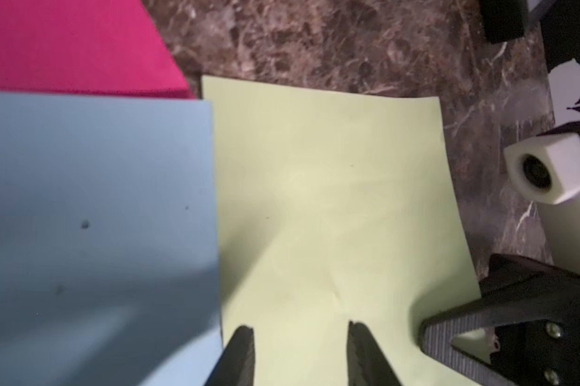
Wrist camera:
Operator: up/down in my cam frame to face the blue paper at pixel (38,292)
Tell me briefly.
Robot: Needs to go up.
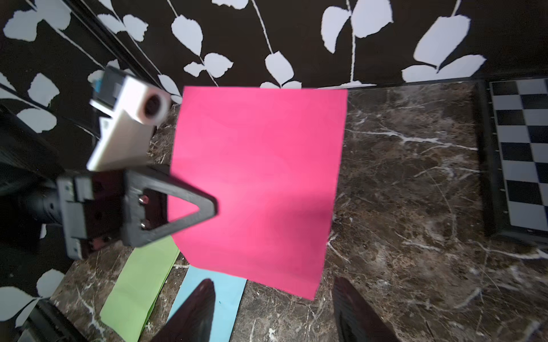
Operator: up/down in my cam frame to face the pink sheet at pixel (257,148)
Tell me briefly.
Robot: Needs to go up.
